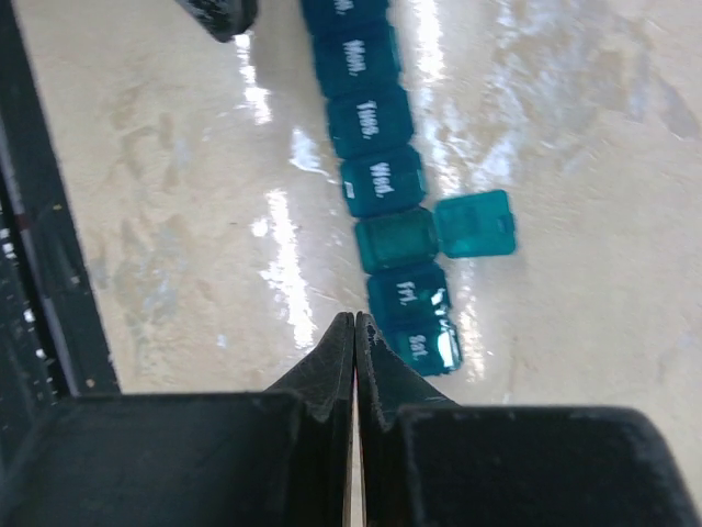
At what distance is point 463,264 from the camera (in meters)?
0.232

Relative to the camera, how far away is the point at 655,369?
23.3 centimetres

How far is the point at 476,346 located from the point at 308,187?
4.99 inches

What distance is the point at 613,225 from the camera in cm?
22.3

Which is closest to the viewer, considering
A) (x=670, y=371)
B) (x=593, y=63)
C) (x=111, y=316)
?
(x=593, y=63)

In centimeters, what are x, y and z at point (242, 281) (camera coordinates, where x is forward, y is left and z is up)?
(24.4, 6.6, -0.6)

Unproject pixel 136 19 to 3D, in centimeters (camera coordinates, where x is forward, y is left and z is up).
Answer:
(22.5, 11.8, 13.2)

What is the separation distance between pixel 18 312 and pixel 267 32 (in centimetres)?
21.7

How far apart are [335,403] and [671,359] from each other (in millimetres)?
237

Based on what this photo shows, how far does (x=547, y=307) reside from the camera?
0.232m

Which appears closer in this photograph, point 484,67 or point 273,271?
point 484,67

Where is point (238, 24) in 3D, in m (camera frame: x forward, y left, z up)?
(0.137, 0.039, 0.079)

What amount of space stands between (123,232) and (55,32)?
111 mm

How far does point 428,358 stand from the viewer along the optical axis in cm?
21.8

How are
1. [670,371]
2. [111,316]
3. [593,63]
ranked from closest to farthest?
[593,63] → [670,371] → [111,316]

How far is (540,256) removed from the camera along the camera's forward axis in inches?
8.99

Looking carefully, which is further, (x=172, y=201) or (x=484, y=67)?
(x=172, y=201)

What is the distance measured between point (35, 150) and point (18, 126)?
16mm

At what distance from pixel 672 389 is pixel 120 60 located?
34.9 centimetres

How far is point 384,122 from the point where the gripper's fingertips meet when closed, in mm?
102

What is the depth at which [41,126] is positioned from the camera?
239mm

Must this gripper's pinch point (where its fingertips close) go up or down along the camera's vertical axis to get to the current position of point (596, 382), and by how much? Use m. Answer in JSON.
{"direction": "down", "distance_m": 0.044}

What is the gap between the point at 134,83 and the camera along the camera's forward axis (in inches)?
9.08

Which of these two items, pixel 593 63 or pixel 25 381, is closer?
pixel 593 63

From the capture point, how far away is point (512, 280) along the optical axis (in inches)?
9.11

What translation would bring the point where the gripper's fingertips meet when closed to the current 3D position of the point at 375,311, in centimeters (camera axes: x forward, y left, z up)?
(6.8, -0.9, -0.3)

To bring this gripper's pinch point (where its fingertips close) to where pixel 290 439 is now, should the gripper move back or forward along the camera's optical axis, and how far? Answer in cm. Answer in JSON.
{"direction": "back", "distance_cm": 11.5}
